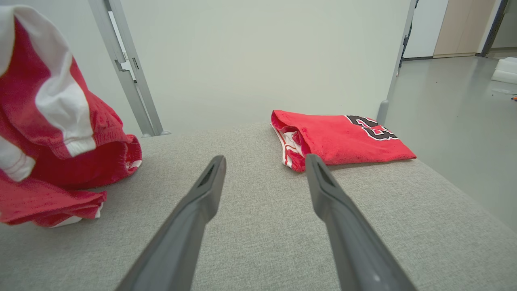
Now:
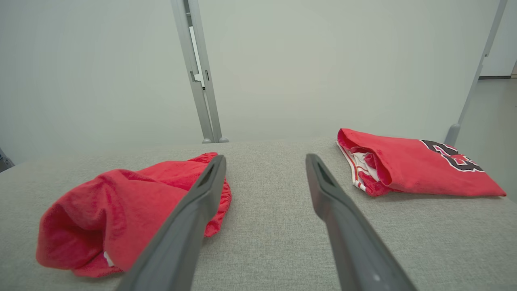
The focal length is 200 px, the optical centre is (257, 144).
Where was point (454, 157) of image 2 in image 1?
[373, 128]
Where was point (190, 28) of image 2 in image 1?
[110, 13]
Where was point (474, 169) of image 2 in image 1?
[389, 138]
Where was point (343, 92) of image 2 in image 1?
[283, 76]
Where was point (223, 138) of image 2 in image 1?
[164, 132]
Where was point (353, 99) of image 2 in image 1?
[292, 82]
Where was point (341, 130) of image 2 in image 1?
[273, 112]
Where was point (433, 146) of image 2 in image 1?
[356, 120]
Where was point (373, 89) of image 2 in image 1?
[310, 72]
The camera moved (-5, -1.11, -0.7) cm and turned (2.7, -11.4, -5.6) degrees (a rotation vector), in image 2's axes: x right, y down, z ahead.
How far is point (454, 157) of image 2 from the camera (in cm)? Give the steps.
In image 1: (373, 128)
Lens distortion: too large to triangulate
Estimated depth ≈ 33.1 cm
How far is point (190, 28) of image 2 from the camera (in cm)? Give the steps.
In image 1: (110, 13)
Lens distortion: too large to triangulate
Estimated depth ≈ 65.4 cm
